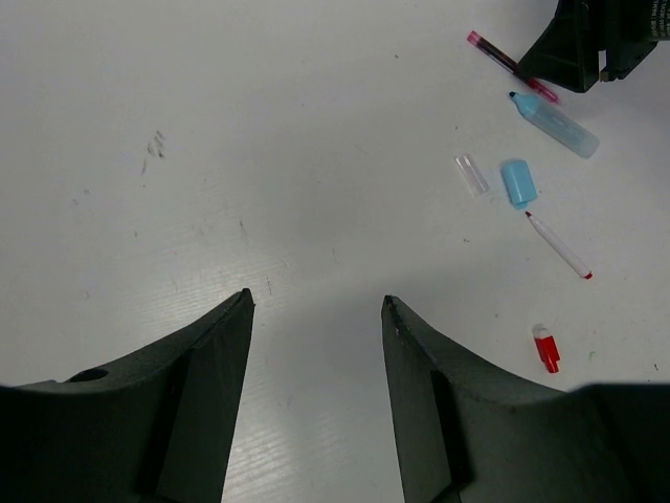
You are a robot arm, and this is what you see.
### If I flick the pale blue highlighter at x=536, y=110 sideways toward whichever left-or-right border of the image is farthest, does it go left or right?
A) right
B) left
B

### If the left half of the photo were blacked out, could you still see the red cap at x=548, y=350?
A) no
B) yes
B

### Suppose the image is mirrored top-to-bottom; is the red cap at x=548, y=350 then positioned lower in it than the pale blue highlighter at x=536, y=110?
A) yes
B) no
B

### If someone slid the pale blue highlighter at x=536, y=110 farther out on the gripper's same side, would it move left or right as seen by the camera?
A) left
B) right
B

